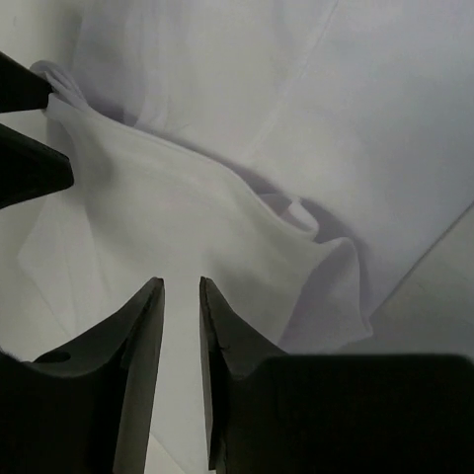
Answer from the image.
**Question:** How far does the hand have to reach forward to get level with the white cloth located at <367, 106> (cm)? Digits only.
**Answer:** 5.6

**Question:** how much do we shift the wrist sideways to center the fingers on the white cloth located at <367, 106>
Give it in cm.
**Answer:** right 7.3

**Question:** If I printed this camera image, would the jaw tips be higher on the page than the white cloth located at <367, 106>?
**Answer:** no

